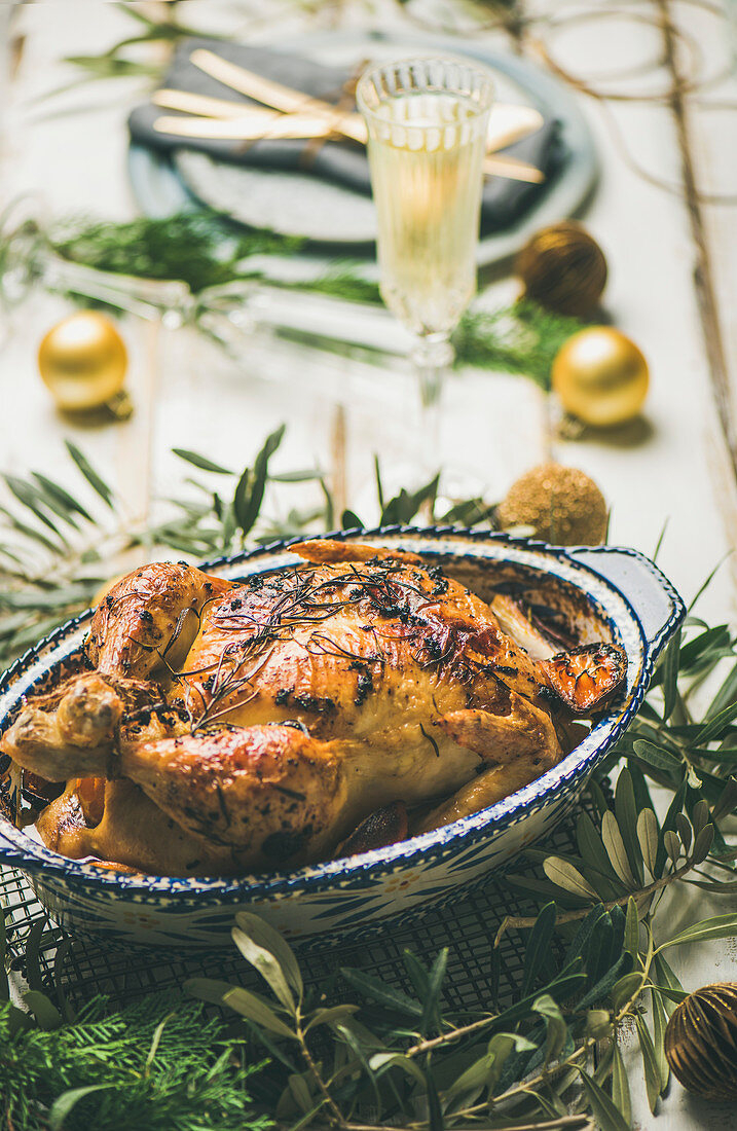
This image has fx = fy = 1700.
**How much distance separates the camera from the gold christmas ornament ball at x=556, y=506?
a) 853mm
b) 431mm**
a) 853mm

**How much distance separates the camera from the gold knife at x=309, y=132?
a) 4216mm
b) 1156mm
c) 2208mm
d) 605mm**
b) 1156mm

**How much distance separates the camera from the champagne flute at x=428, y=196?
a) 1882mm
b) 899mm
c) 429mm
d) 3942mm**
b) 899mm

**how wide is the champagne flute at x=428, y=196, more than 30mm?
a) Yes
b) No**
a) Yes

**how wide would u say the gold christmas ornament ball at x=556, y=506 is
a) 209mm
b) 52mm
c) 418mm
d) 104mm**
b) 52mm

